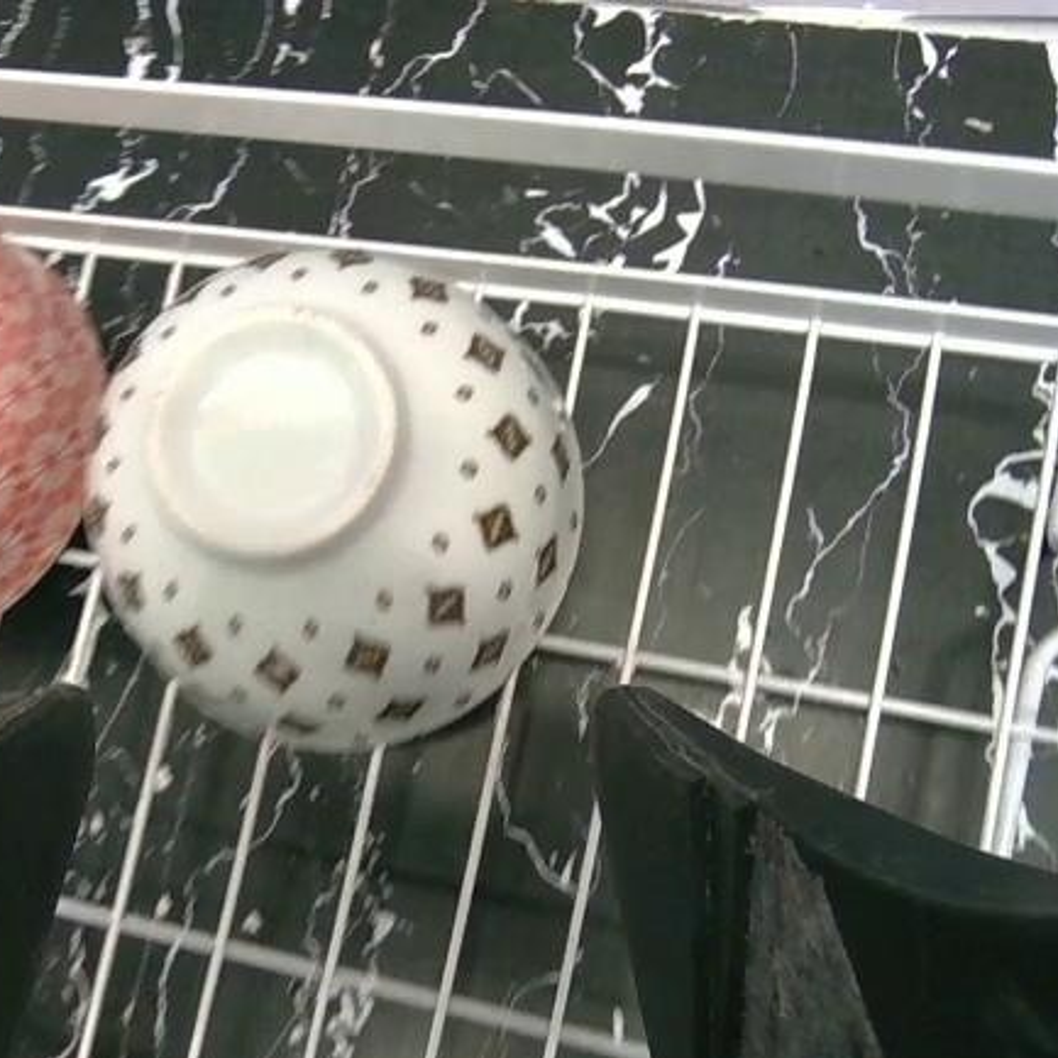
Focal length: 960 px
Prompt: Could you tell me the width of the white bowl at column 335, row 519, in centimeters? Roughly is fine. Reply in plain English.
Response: I'd estimate 11 centimeters.

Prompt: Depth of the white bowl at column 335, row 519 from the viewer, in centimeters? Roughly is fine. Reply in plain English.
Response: I'd say 17 centimeters.

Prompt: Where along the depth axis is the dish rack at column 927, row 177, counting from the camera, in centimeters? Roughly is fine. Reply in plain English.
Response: About 16 centimeters from the camera.

